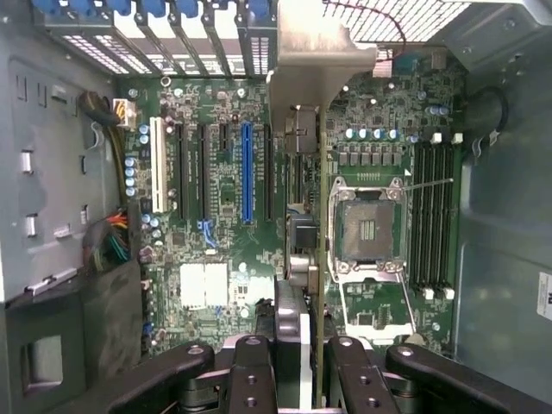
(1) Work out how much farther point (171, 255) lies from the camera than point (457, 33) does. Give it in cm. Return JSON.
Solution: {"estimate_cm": 7.9}
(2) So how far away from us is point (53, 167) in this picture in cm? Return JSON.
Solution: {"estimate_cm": 22.5}
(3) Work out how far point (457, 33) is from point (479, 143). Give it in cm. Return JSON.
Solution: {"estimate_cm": 10.1}
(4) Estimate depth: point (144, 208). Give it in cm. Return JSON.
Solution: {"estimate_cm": 31.8}
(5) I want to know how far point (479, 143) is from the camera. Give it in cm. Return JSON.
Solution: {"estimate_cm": 30.0}
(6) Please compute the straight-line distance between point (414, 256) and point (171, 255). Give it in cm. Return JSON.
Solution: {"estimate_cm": 23.6}
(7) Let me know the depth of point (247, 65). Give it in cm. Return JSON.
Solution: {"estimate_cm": 28.3}
